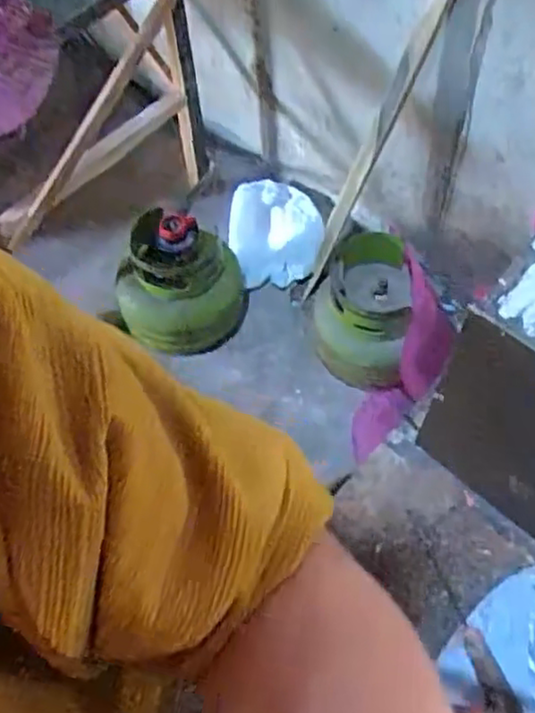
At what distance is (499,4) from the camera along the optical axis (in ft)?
3.31

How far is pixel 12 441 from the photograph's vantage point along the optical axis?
0.21 metres

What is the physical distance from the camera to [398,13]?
3.887 feet

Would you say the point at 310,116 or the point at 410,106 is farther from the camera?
the point at 310,116

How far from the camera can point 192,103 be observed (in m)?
1.53

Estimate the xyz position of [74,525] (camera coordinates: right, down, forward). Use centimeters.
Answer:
(-5.7, 5.0, 21.4)

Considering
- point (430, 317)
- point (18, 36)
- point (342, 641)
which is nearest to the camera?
point (342, 641)

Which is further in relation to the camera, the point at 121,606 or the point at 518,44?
the point at 518,44

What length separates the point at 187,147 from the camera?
5.287 feet

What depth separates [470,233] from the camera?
144.0cm

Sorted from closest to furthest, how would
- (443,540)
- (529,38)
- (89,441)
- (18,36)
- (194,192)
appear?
1. (89,441)
2. (443,540)
3. (529,38)
4. (18,36)
5. (194,192)

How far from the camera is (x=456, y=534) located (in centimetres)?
59.1

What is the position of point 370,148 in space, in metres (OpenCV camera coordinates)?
(0.222, -0.447, 1.462)

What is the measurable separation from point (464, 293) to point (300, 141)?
1.689ft

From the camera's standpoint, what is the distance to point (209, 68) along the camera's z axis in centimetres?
163.7

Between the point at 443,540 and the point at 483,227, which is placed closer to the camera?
the point at 443,540

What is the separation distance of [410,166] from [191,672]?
51.51 inches

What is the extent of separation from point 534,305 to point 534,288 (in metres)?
0.01

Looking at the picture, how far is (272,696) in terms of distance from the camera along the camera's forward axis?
237mm

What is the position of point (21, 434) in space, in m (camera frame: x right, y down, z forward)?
(-0.071, 0.022, 0.208)

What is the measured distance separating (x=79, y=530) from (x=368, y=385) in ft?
4.23

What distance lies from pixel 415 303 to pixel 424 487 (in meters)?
0.75

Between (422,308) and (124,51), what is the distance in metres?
0.93
